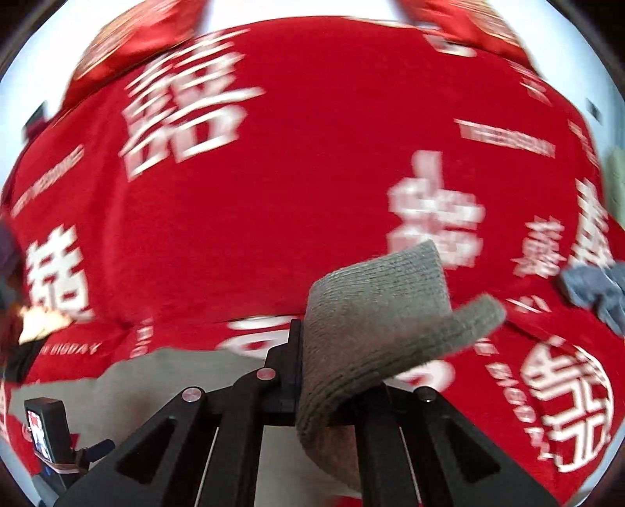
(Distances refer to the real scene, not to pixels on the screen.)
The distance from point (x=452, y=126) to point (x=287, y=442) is 0.516 meters.
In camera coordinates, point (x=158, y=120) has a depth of 0.273 meters.
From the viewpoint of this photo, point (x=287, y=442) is 0.230 meters away.
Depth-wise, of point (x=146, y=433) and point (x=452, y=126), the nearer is point (x=146, y=433).
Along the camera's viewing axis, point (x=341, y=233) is 0.327 meters out.
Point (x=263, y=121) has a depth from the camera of 0.282 meters.
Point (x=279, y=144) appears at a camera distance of 0.293 meters.
